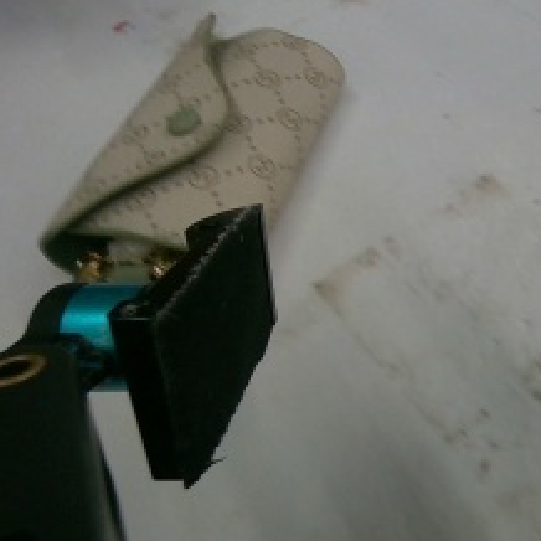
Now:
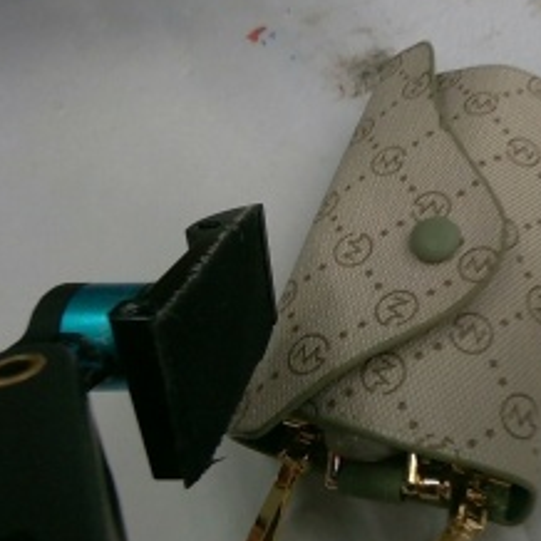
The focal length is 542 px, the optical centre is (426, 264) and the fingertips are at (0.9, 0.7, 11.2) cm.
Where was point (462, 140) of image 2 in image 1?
[223, 70]
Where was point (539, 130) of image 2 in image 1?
[283, 66]
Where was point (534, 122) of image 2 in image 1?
[280, 61]
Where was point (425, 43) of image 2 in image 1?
[212, 15]
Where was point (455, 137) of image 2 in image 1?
[218, 70]
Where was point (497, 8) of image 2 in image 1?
[307, 3]
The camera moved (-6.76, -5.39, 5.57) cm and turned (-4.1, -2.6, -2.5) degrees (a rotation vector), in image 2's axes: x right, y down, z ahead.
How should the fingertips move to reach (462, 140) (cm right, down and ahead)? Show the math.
Match in image 1: (223, 70)
Lens distortion: small
With the camera's turn undone = (223, 70) rotated by (4.1, 2.6, 2.5) degrees = (255, 20)
Disparity in x = 255 - 462 = -207 px
Pixels from centre = 255 - 426 = -171 px
Depth = (focal length × move right - pixels from centre × move ahead) / disparity = (542 × (-6.76) - (-171) × 5.57) / (-207) = (-3663.92 - (-952.47)) / (-207) = -2711.45 / (-207) = 13.1 cm
Right of the camera = (x - centre x) × depth / focal length = (462 - 426) × 13.1 / 542 = 0.9 cm
Down from the camera = (y - centre y) × depth / focal length = (140 - 264) × 13.1 / 542 = -3.0 cm
Offset = (right, down, depth) - fingertips = (0.9, -3.0, 13.1) - (0.9, 0.7, 11.2) = (0.0, -3.7, 1.9) cm
If I closed now, would that point be between the fingertips? no
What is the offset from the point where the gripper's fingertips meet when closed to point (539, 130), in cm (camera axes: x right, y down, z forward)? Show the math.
Match in image 1: (283, 66)
Lens distortion: small
With the camera's turn undone = (283, 66) rotated by (4.1, 2.6, 2.5) degrees = (315, 17)
Disparity in x = 315 - 539 = -224 px
Pixels from centre = 315 - 426 = -111 px
Depth = (focal length × move right - pixels from centre × move ahead) / disparity = (542 × (-6.76) - (-111) × 5.57) / (-224) = (-3663.92 - (-618.27)) / (-224) = -3045.65 / (-224) = 13.6 cm
Right of the camera = (x - centre x) × depth / focal length = (539 - 426) × 13.6 / 542 = 2.8 cm
Down from the camera = (y - centre y) × depth / focal length = (130 - 264) × 13.6 / 542 = -3.4 cm
Offset = (right, down, depth) - fingertips = (2.8, -3.4, 13.6) - (0.9, 0.7, 11.2) = (1.9, -4.1, 2.4) cm
If I closed now, would that point be between the fingertips? no
